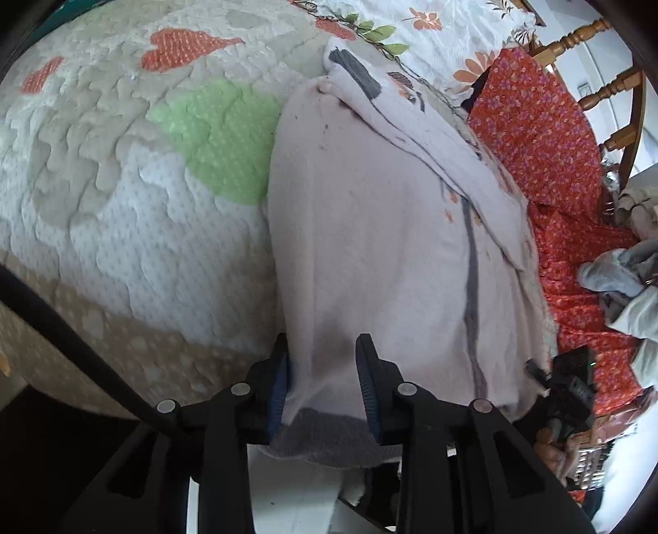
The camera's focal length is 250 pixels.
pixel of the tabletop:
No tabletop in view
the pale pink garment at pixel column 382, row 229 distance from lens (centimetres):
16.1
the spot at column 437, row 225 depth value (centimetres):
20.9
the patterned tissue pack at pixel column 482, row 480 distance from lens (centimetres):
Not visible
